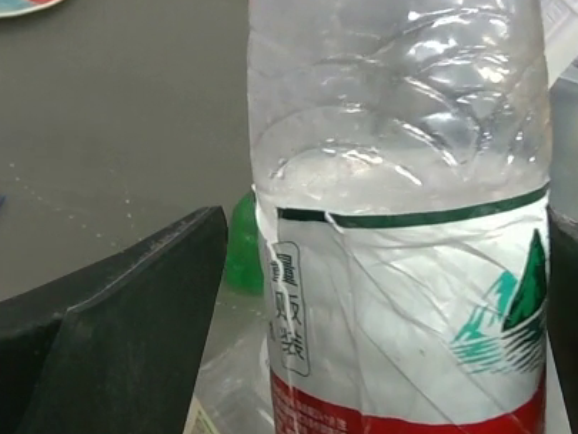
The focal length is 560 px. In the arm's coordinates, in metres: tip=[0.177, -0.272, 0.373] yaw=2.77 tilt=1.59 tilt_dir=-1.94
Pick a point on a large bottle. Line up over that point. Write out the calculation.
Large bottle: pixel (400, 126)
Where the gripper would land: (374, 219)
Gap right in the picture: about -0.012 m, after correcting for the viewing angle (in raw pixels, the point is right of the landing spot)
Gap up in the picture: about -0.021 m, after correcting for the viewing angle (in raw pixels, the point is above the landing spot)
Picture right, in the arm's axes = (cos(yaw), sin(yaw)) = (cos(2.77), sin(2.77)) = (-0.932, 0.363)
Picture up, in the arm's axes = (-sin(yaw), cos(yaw)) = (-0.363, -0.932)
Move = gap right * picture right + gap up * picture up = -0.012 * (-0.932, 0.363) + (-0.021) * (-0.363, -0.932) = (0.019, 0.015) m
Goal = tip + move = (0.177, -0.272) + (0.019, 0.015) = (0.196, -0.257) m
Length of the move = sqrt(0.019^2 + 0.015^2) = 0.024 m
Lined up before moving (within 0.02 m)? 0.024 >= 0.02, so no
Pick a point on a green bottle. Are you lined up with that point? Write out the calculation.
Green bottle: pixel (244, 279)
Where the gripper would land: (374, 219)
Gap right in the picture: about -0.024 m
Gap up in the picture: about 0.144 m, after correcting for the viewing angle (in raw pixels, the point is below the landing spot)
Picture right, in the arm's axes = (cos(yaw), sin(yaw)) = (cos(2.77), sin(2.77)) = (-0.932, 0.363)
Picture up, in the arm's axes = (-sin(yaw), cos(yaw)) = (-0.363, -0.932)
Move = gap right * picture right + gap up * picture up = -0.024 * (-0.932, 0.363) + 0.144 * (-0.363, -0.932) = (-0.030, -0.143) m
Goal = tip + move = (0.177, -0.272) + (-0.030, -0.143) = (0.147, -0.415) m
Length of the move = sqrt((-0.030)^2 + (-0.143)^2) = 0.146 m
Lined up (within 0.02 m)? 0.146 >= 0.02, so no
